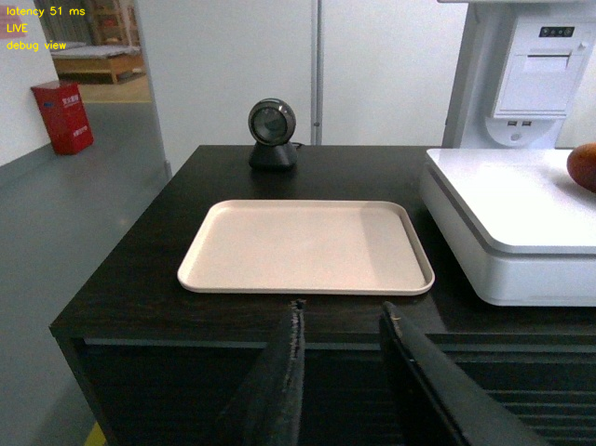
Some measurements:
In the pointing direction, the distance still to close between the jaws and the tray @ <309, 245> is 35.7 centimetres.
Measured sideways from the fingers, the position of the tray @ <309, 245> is 0.5 centimetres left.
